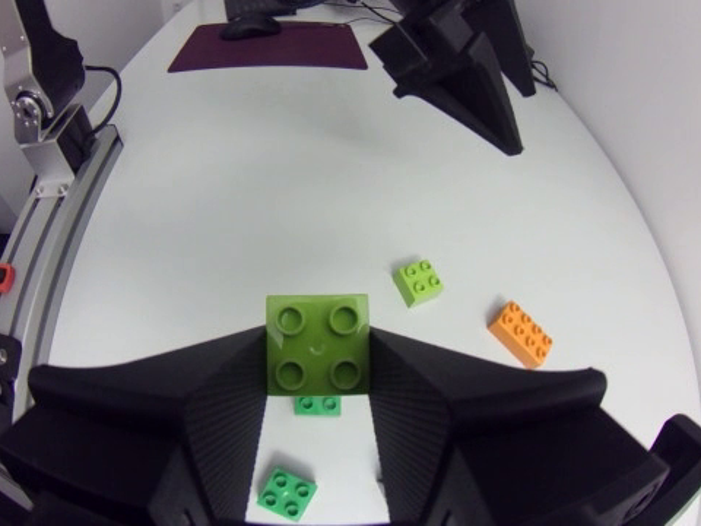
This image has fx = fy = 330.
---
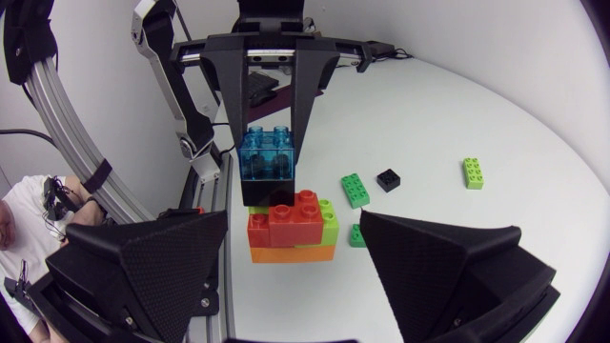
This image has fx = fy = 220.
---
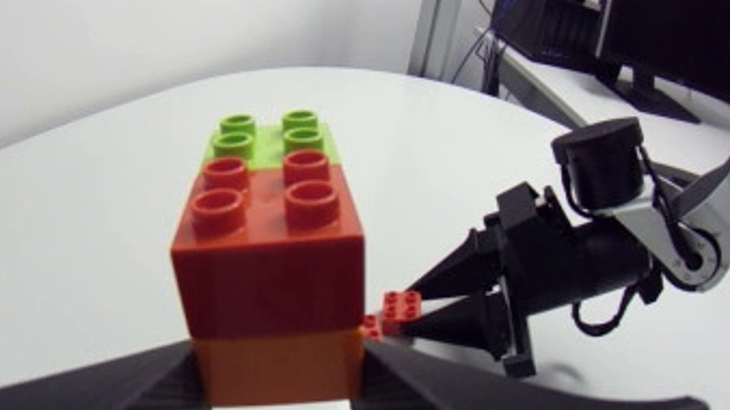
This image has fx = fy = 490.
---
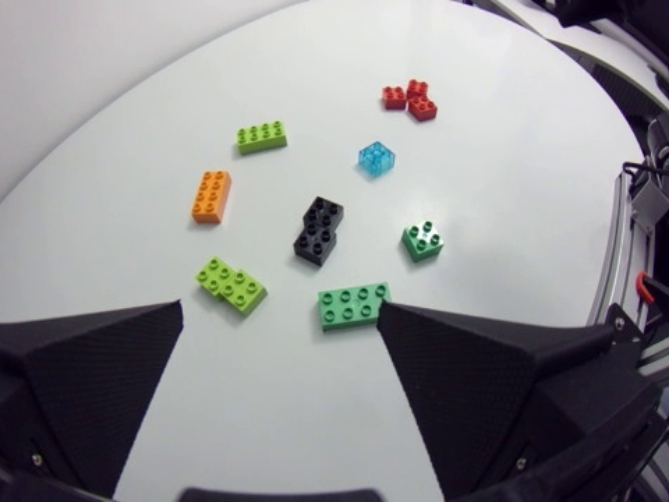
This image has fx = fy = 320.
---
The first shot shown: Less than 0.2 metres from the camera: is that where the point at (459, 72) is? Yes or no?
yes
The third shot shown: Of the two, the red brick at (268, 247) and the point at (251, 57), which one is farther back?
Looks like the point at (251, 57).
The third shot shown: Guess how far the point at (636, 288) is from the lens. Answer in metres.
That's 0.350 metres.
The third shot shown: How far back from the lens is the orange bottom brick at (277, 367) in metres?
Close to 0.087 metres.
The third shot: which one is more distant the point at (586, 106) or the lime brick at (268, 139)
Looks like the point at (586, 106).
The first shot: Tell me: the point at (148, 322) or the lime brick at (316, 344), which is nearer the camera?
Looks like the lime brick at (316, 344).
